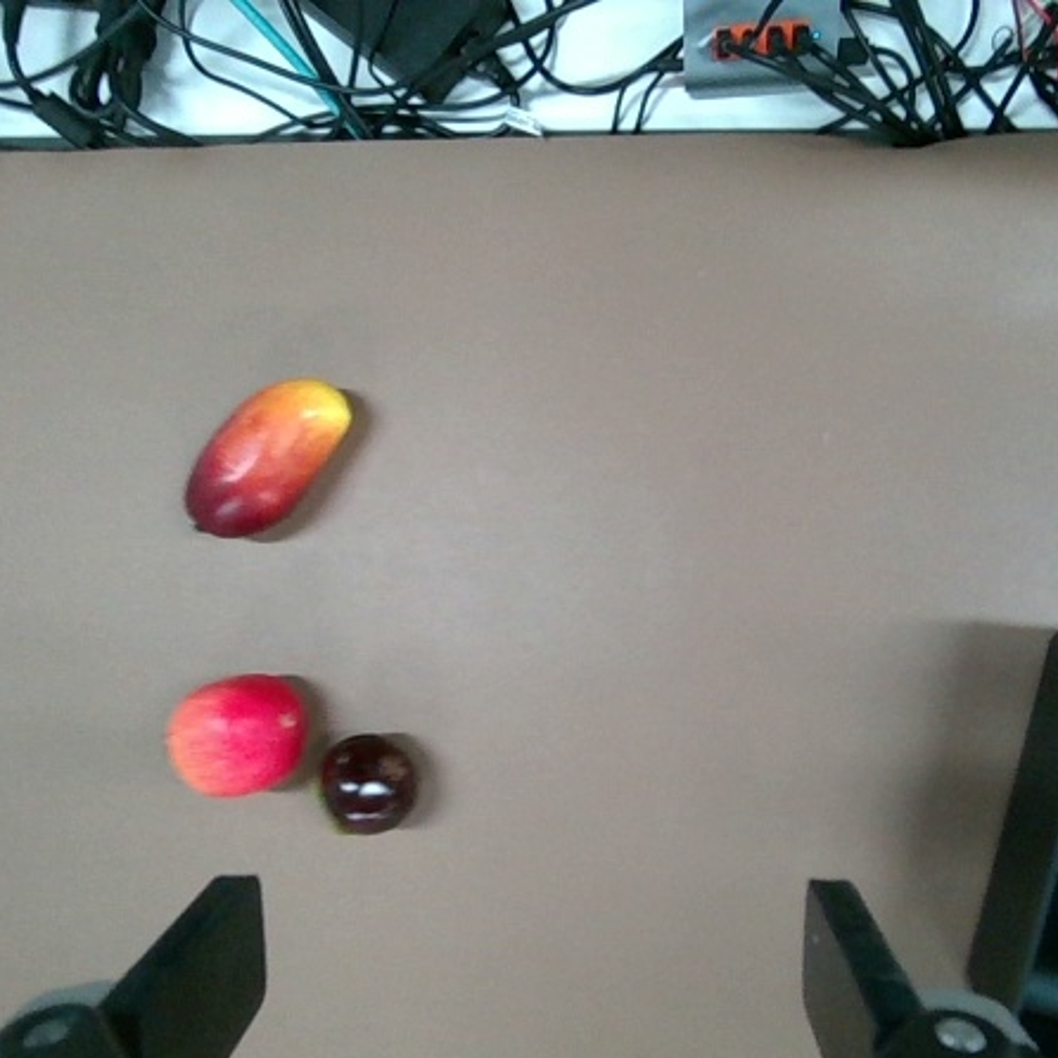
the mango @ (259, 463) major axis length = 0.112 meters
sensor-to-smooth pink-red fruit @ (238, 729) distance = 0.541 meters
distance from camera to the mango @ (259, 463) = 0.552 meters
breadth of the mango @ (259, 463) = 0.062 meters
